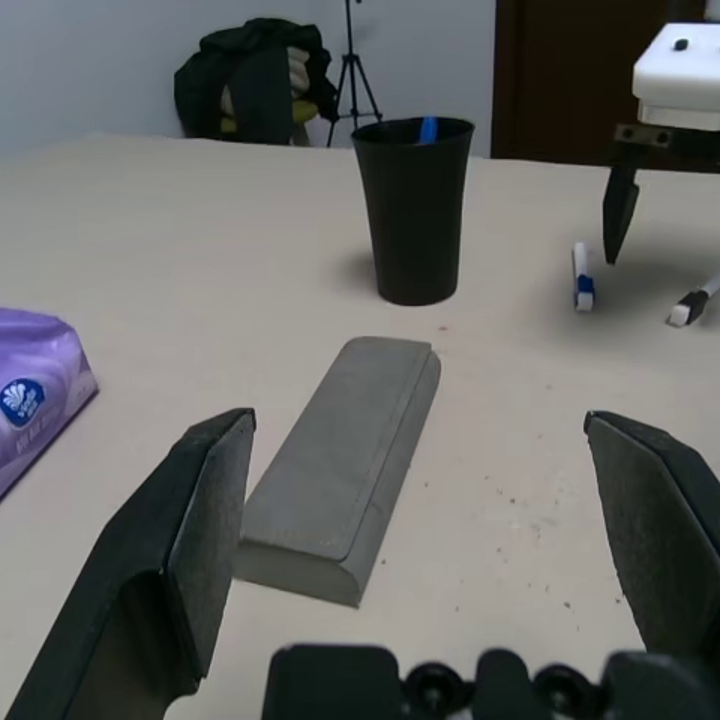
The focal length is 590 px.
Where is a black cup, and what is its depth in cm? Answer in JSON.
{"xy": [414, 180], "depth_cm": 36.1}
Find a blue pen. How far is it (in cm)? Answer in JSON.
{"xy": [428, 123], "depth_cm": 40.7}
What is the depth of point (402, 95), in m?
2.192
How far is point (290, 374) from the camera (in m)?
0.358
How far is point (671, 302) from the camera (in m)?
0.392
